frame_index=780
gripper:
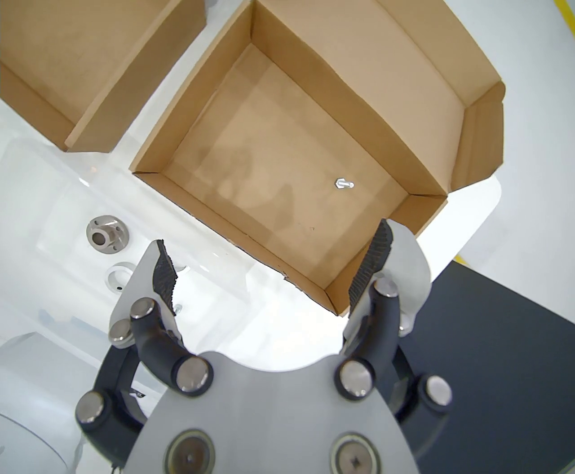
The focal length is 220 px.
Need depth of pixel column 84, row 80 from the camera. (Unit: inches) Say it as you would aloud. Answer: Ten inches
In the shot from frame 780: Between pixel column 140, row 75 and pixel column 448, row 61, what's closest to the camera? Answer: Pixel column 140, row 75
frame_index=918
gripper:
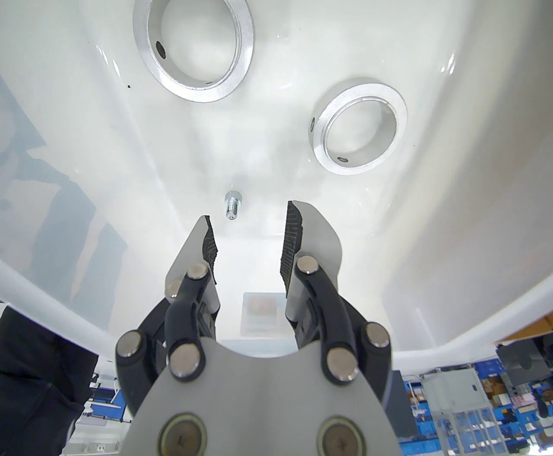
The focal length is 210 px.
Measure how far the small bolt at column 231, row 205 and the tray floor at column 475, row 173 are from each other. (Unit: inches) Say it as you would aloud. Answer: Seven inches
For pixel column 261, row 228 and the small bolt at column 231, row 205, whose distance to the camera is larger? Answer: Pixel column 261, row 228
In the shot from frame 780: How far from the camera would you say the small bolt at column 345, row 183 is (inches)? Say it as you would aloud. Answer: Twelve inches
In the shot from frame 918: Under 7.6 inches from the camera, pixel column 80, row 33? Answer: Yes
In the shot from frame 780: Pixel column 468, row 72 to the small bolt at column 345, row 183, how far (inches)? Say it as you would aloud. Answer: Eleven inches
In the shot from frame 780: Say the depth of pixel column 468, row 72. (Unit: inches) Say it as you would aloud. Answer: Twelve inches
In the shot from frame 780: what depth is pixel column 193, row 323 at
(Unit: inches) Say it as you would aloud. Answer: Fourteen inches
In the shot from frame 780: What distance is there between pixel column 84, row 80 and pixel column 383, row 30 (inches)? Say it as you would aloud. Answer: Sixteen inches
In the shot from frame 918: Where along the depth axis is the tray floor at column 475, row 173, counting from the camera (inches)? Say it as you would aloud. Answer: Five inches
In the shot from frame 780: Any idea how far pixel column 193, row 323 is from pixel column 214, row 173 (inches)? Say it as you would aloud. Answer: Ten inches
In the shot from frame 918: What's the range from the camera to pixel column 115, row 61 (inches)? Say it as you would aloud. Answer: Four inches
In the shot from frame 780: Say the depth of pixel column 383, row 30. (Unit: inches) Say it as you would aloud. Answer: Eleven inches
